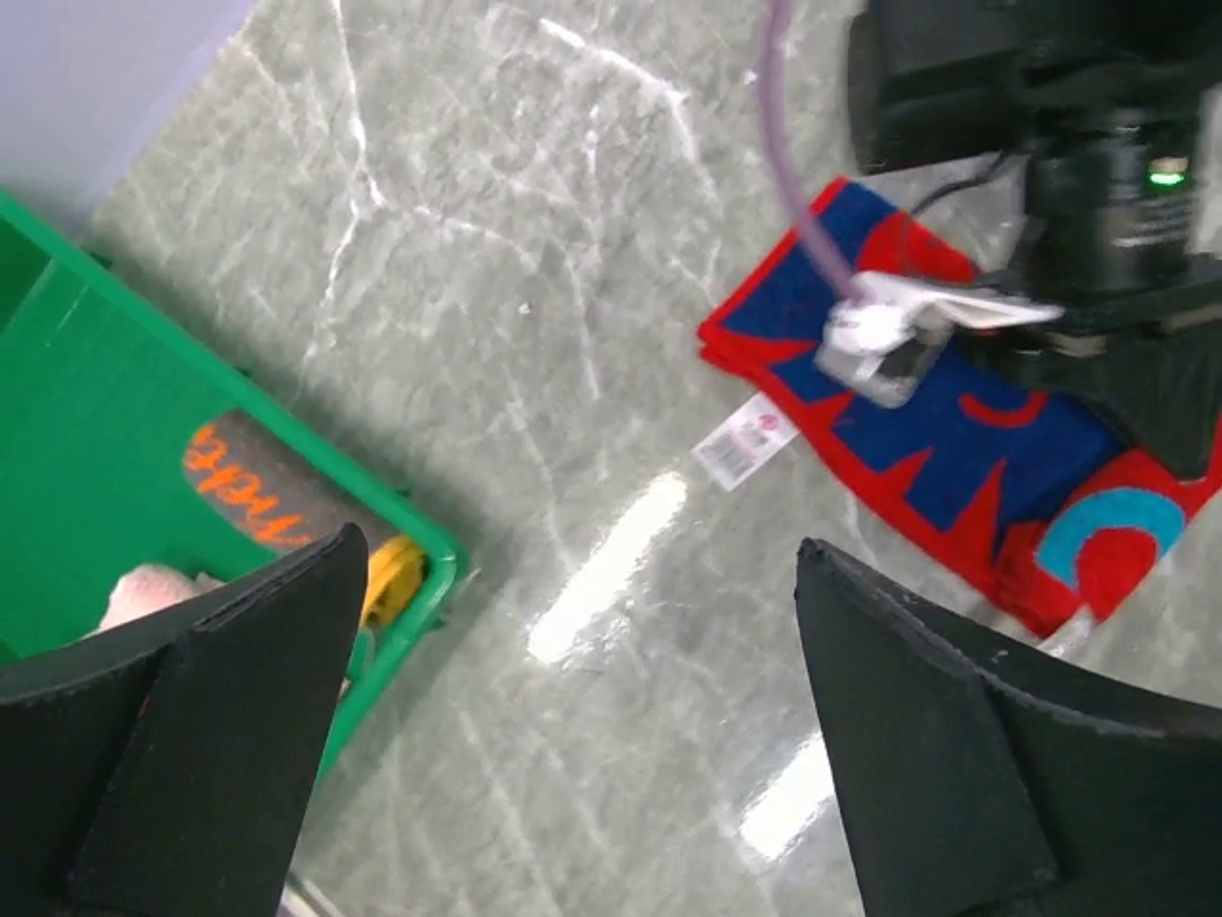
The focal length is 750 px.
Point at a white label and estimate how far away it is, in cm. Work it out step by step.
Location: (743, 446)
Edges: (710, 473), (780, 410)
Span in pixels = √((780 − 710)² + (473 − 410)²) = 94 px
True span ≈ 4.9 cm
Distance from the camera = focal length × true span / span in pixels = 750 × 4.9 / 94 = 39.1 cm
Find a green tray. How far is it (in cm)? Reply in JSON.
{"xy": [115, 442], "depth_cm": 45.3}
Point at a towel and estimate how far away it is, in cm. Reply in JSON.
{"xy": [917, 447], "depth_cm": 37.6}
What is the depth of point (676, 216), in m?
0.41
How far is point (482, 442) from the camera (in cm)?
41.9
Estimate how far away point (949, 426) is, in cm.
37.4
